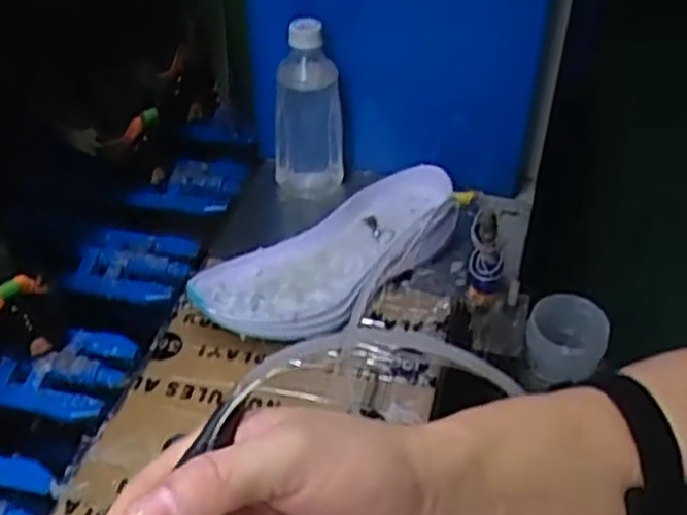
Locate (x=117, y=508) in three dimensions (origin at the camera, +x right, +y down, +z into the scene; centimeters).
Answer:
(-8.2, 9.1, 28.2)

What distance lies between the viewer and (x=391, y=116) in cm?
102.4

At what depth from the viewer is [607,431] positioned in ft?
1.139

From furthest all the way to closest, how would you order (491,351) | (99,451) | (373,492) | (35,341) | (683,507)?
(491,351) > (35,341) > (99,451) > (683,507) > (373,492)

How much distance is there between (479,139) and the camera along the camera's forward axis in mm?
1030

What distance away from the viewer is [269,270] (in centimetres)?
70.4

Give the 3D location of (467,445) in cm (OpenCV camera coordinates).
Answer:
(5.0, 7.6, 31.8)

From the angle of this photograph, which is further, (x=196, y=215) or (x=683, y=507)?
(x=196, y=215)

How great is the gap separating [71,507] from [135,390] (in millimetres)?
108

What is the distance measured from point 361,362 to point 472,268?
14.3 centimetres

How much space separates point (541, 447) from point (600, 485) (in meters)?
0.033

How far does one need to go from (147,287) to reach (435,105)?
0.414 metres

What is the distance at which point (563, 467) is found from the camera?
33.1cm

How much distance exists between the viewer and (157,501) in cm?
26.2

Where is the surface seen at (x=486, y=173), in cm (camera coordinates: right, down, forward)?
(19.7, -11.6, 108.4)

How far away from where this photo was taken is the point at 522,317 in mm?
785

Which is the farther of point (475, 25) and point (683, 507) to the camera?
point (475, 25)

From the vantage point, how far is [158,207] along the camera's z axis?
2.982 ft

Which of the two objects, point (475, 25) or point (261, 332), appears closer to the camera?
point (261, 332)

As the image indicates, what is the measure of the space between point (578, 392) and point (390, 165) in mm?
780

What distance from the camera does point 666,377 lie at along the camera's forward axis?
0.377 metres

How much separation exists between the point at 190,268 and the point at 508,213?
13.92 inches

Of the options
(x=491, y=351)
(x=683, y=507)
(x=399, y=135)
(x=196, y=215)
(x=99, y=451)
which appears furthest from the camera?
(x=399, y=135)
